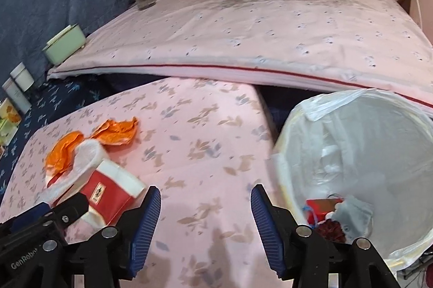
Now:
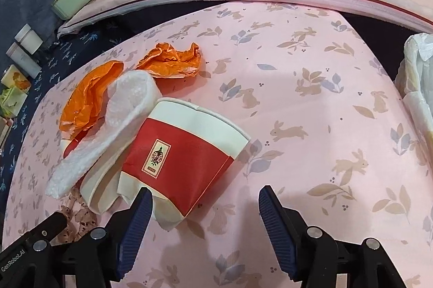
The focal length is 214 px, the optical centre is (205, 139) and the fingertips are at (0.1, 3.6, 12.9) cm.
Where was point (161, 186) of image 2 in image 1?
[99, 210]
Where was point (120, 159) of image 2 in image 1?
[80, 192]
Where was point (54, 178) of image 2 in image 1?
[38, 200]
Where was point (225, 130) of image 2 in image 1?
[131, 182]
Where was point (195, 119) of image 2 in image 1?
[117, 174]
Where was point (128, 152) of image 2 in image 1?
[84, 188]
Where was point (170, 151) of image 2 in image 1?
[105, 190]
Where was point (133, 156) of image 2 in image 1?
[86, 190]
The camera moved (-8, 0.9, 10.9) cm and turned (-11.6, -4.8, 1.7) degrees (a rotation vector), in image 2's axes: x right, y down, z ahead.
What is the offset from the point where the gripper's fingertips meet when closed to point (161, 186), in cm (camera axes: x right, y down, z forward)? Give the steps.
Match in image 1: (99, 210)
Lens distortion: too large to triangulate
Estimated depth ≈ 14.1 cm
Right of the camera = (x − centre x) × depth ÷ focal length = (161 − 205) × 14.1 ÷ 214 = -2.9 cm
Down from the camera = (y − centre y) × depth ÷ focal length = (186 − 139) × 14.1 ÷ 214 = 3.1 cm
Offset = (right, down, depth) − fingertips = (-2.9, 3.1, 14.1) − (0.1, 3.6, 12.9) = (-3.0, -0.5, 1.2) cm
If I closed now, would that point be between the fingertips? maybe
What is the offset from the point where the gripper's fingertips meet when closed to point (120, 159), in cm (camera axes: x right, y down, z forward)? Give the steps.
Match in image 1: (80, 192)
Lens distortion: too large to triangulate
Estimated depth ≈ 16.5 cm
Right of the camera ≈ -7.0 cm
Down from the camera ≈ 1.7 cm
Offset = (right, down, depth) − fingertips = (-7.0, 1.7, 16.5) − (0.1, 3.6, 12.9) = (-7.1, -1.9, 3.6) cm
If I closed now, would that point be between the fingertips? no
